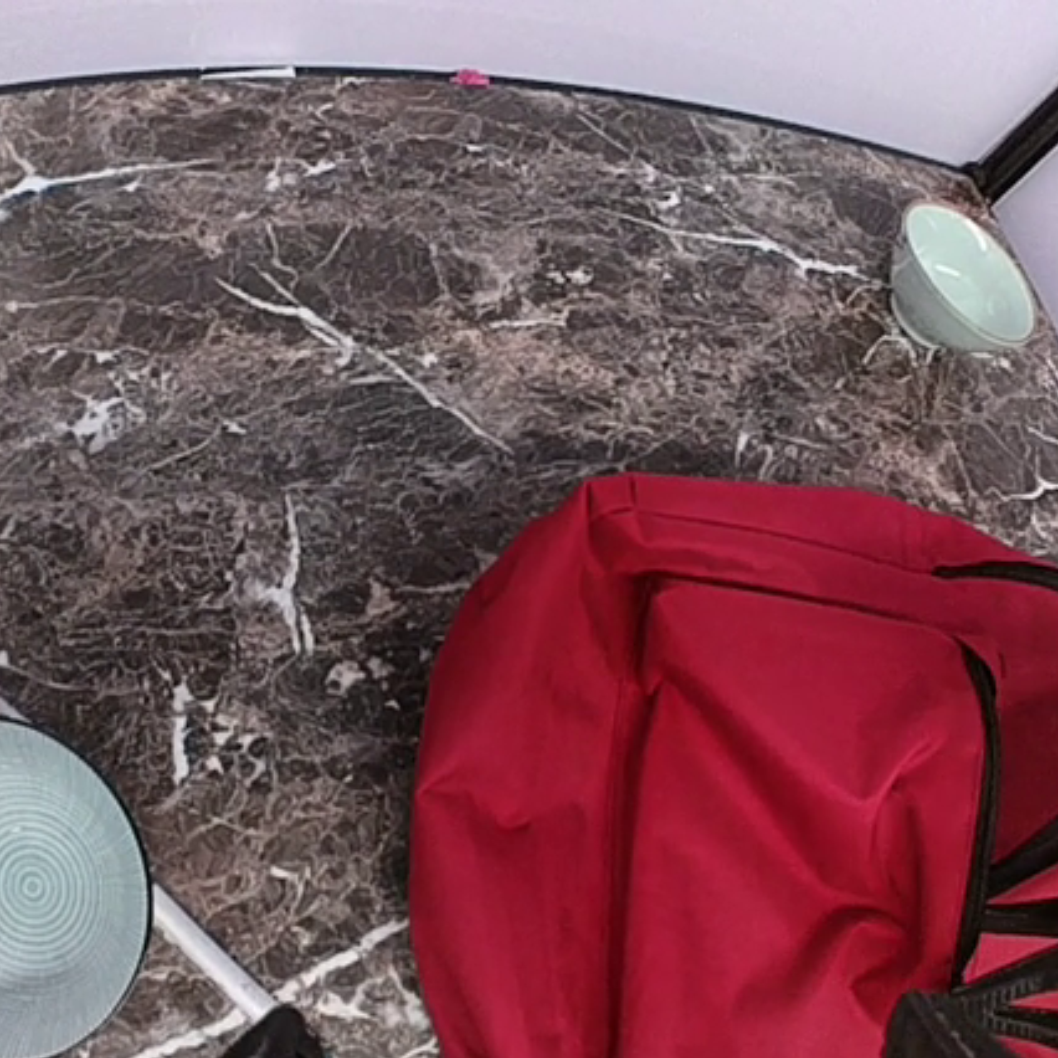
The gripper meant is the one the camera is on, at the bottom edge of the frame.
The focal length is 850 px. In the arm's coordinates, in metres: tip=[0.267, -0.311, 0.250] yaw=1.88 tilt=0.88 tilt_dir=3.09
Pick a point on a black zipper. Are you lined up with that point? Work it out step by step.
Black zipper: pixel (1051, 577)
Going straight down, the gripper lands at: (366, 963)
Gap right in the image ≈ 0.320 m
Gap up in the image ≈ 0.173 m
Image right, in the arm's axes = (cos(yaw), sin(yaw)) = (cos(1.88), sin(1.88)) = (-0.304, 0.953)
Image up, in the arm's axes = (-sin(yaw), cos(yaw)) = (-0.953, -0.304)
Move = gap right × image right + gap up × image up = 0.320 × (-0.304, 0.953) + 0.173 × (-0.953, -0.304) = (-0.262, 0.252) m
New position = tip + move = (0.267, -0.311) + (-0.262, 0.252) = (0.005, -0.059) m
Length of the move = √((-0.262)² + 0.252²) = 0.364 m
Lined up (within 0.02 m)? 0.364 ≥ 0.02, so no
